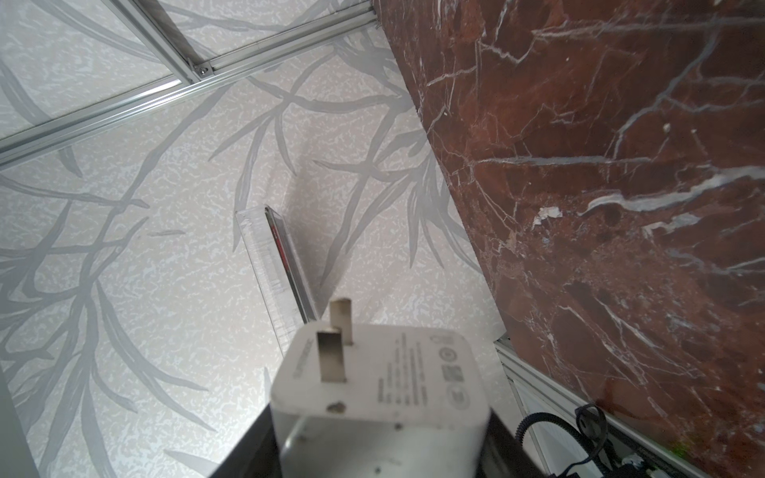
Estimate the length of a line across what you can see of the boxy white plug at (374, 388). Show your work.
Real size ≈ 5.5 cm
Edge pixels: (271, 388), (483, 388)
Size in the image = 483 − 271 = 212 px
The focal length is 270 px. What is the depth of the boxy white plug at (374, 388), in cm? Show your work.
Depth = focal length × real size / size in the image = 270 × 5.5 / 212 = 7.0 cm
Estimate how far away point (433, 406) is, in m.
0.066
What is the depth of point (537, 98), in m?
0.249
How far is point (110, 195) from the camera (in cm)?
56.1
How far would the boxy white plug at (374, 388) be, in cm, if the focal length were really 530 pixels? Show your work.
Depth = focal length × real size / size in the image = 530 × 5.5 / 212 = 13.8 cm
